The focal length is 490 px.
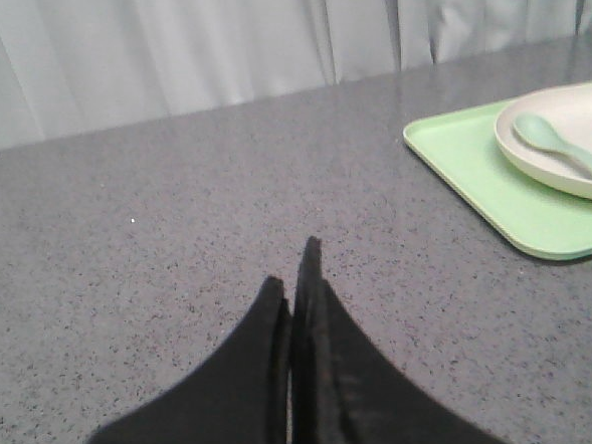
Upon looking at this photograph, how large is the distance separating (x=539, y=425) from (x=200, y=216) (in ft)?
1.105

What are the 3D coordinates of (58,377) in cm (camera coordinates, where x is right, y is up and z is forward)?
(-16.1, -10.5, 34.4)

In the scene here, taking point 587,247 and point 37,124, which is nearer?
point 587,247

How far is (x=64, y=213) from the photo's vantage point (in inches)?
21.00

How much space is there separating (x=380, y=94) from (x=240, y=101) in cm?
21.0

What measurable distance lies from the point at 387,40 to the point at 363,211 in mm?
386

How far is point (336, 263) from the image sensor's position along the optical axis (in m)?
0.405

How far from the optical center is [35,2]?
61.7 centimetres

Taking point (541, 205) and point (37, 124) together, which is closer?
point (541, 205)

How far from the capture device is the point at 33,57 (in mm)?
652

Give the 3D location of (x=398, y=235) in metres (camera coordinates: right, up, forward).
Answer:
(0.089, -0.012, 0.426)

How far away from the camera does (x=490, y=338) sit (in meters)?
0.324

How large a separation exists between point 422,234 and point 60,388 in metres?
0.296

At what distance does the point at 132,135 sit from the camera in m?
0.697

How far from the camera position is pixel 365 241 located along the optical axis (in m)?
0.424

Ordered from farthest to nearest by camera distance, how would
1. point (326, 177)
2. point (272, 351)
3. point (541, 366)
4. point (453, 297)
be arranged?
point (326, 177) → point (453, 297) → point (541, 366) → point (272, 351)

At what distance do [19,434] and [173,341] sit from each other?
104 millimetres

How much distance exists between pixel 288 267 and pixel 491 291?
156mm

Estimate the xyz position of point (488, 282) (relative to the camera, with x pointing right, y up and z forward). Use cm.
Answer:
(14.2, -4.5, 36.6)

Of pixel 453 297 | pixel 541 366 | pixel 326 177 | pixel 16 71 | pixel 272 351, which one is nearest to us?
pixel 272 351

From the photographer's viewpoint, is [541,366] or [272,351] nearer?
[272,351]

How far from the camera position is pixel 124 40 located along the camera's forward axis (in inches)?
26.16

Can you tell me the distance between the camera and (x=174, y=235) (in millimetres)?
470
